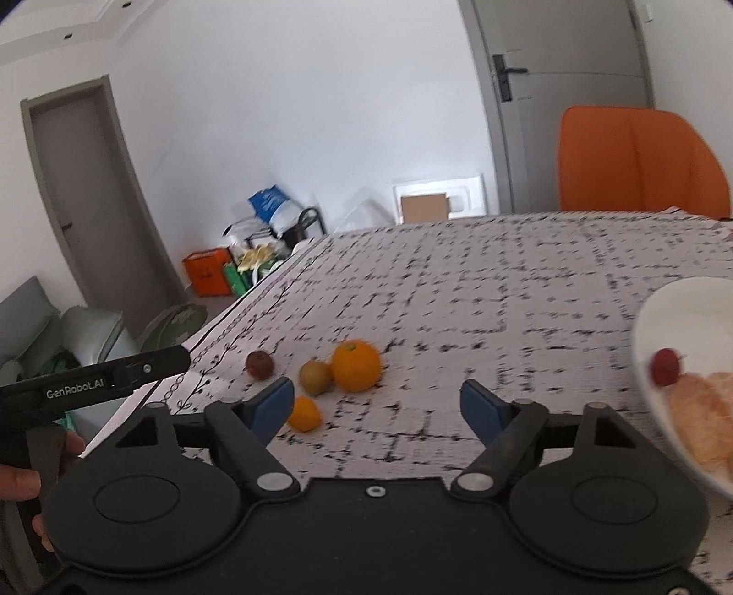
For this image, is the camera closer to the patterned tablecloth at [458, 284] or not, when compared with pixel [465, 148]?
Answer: Yes
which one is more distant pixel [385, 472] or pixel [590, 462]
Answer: That would be pixel [385, 472].
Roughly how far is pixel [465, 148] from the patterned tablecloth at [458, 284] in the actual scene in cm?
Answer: Around 141.6 cm, point to point.
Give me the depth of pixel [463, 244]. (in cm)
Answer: I'd estimate 41.7 cm.
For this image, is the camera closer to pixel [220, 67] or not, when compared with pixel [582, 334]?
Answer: No
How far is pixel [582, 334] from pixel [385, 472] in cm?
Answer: I get 17.7 cm.
